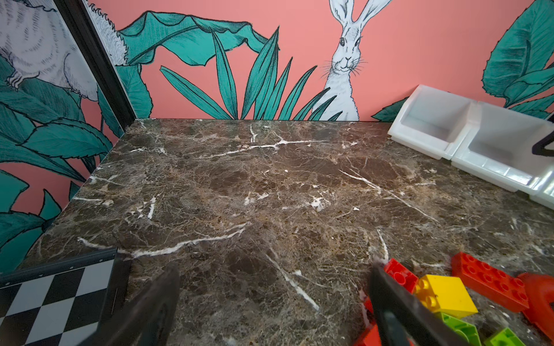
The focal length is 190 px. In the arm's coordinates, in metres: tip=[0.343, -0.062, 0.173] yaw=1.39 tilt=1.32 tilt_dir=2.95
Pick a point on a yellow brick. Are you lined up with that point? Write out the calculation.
Yellow brick: at (443, 294)
Where the gripper would land if lowered straight down: (263, 343)
Error right in the image ~ 0.195 m
Error up in the image ~ 0.035 m
Image right, in the arm's axes = (cos(yaw), sin(yaw)) = (cos(1.39), sin(1.39)) = (0.180, 0.984)
Image up, in the arm's axes = (-sin(yaw), cos(yaw)) = (-0.984, 0.180)
Move = error right * image right + error up * image up = 0.195 * (0.180, 0.984) + 0.035 * (-0.984, 0.180) = (0.001, 0.198) m
New position = tip + move = (0.343, -0.062) + (0.001, 0.198) = (0.344, 0.136) m
Length of the move = sqrt(0.001**2 + 0.198**2) = 0.198 m
Lined up (within 0.02 m)? 0.198 >= 0.02, so no
